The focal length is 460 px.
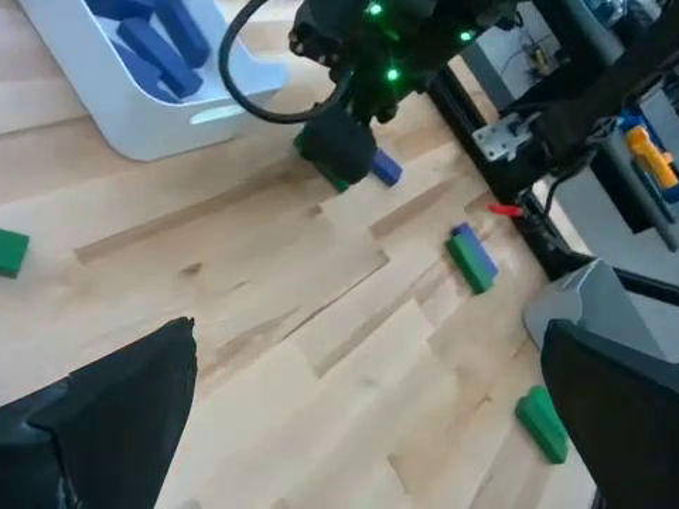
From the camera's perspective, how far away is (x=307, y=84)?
20.54 inches

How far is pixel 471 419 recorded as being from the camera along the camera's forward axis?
18.13 inches

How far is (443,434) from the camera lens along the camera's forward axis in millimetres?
430

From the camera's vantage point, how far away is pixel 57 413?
62 mm

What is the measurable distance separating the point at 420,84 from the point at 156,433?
0.345 metres

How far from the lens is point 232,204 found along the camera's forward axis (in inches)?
15.48

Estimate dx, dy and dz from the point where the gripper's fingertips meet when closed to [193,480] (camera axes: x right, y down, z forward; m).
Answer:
(-0.101, 0.124, 0.178)

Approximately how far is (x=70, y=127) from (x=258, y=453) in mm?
273

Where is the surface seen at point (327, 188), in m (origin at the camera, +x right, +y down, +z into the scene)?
(-0.013, -0.067, 0.471)

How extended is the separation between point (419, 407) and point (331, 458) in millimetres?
110

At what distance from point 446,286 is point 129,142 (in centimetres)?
35.6

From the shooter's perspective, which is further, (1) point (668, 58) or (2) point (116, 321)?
(1) point (668, 58)

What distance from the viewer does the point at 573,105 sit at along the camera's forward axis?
1.870ft

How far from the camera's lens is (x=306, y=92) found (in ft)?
1.687

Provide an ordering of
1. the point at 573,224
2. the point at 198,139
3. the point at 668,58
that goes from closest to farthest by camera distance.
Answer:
1. the point at 198,139
2. the point at 668,58
3. the point at 573,224

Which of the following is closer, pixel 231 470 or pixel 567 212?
pixel 231 470

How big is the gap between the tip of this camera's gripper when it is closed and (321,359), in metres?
0.283

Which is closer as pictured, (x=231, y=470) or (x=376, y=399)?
(x=231, y=470)

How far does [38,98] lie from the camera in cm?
32.7

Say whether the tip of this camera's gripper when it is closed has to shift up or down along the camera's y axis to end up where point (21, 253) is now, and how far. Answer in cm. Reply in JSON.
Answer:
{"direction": "up", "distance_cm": 2.1}

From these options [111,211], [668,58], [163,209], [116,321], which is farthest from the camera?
[668,58]

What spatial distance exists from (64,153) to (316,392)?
0.851ft

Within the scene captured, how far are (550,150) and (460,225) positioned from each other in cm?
16.9

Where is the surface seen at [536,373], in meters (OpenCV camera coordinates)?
(0.240, 0.146, 0.559)

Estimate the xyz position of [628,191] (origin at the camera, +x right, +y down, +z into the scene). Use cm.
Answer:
(57.1, -12.4, 91.0)

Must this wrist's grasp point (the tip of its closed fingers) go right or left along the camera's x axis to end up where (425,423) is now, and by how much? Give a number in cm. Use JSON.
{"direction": "right", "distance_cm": 7.1}

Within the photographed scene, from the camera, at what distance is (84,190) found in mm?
321
